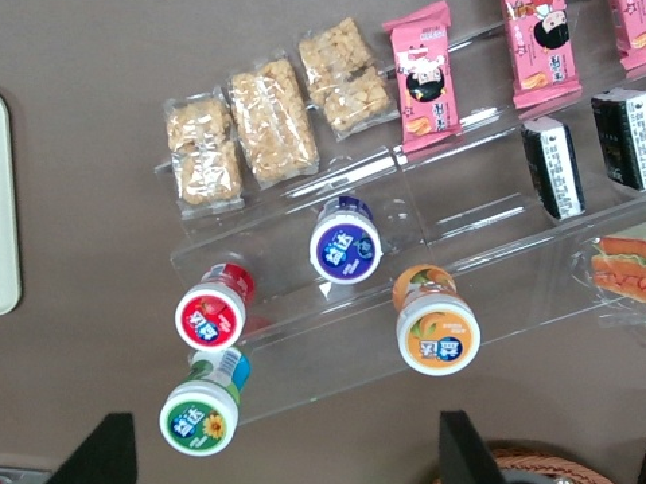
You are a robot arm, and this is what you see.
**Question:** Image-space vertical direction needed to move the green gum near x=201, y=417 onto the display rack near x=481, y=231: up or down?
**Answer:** up

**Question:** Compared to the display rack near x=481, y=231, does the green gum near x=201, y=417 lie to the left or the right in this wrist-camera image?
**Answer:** left

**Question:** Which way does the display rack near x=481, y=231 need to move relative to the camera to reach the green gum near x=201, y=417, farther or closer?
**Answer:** closer

